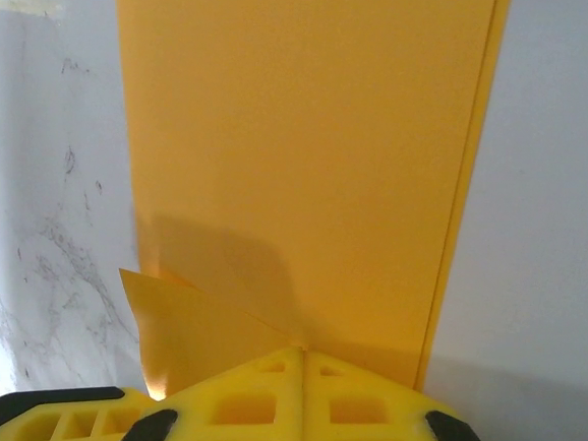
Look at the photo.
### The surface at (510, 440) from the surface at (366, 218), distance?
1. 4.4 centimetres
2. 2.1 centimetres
1. 4.4 centimetres

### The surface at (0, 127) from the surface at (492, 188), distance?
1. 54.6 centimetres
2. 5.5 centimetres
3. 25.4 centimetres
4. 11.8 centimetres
3. 25.4 centimetres

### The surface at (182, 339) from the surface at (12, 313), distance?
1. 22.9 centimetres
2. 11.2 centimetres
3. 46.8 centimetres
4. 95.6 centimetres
1. 22.9 centimetres

